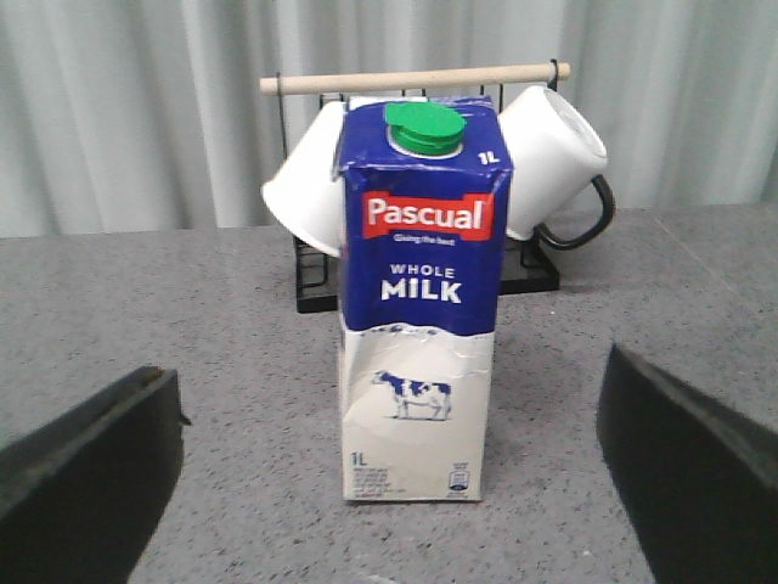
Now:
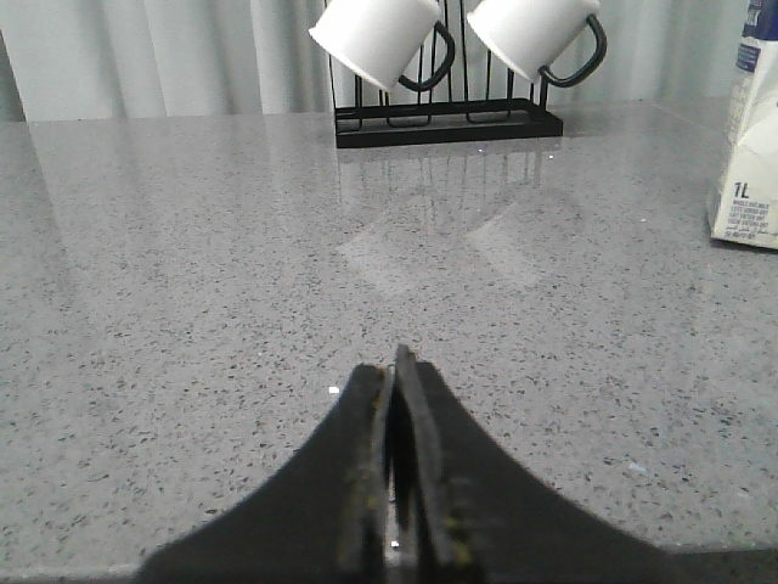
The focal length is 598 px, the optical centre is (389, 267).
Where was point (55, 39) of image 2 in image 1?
out of view
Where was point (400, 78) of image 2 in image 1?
hidden
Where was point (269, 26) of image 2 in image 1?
[221, 134]
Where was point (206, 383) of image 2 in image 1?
out of view
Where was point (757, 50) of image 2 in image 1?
out of view
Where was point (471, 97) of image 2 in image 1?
hidden
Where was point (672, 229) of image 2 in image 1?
hidden
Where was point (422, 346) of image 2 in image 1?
out of view
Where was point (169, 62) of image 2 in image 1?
[105, 175]
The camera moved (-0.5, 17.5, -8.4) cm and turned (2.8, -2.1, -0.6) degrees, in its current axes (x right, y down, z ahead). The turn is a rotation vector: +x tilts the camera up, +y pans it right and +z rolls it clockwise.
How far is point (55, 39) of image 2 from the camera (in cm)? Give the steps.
Match in image 1: out of view, so can't triangulate
Estimated depth ≈ 69.1 cm
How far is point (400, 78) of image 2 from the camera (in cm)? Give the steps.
Match in image 1: hidden, so can't triangulate
Estimated depth ≈ 54.8 cm
